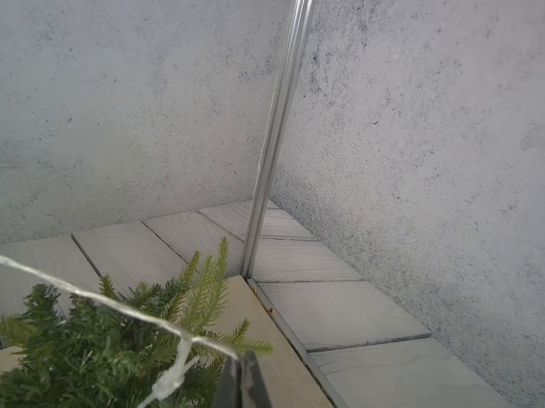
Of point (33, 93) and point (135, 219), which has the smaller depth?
point (33, 93)
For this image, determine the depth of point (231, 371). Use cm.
7.9 centimeters
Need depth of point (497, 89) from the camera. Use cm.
34.8 centimeters
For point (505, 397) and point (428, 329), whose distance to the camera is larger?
point (428, 329)
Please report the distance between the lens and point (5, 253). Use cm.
36.6 centimeters
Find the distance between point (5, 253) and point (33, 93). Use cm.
25.6 centimeters
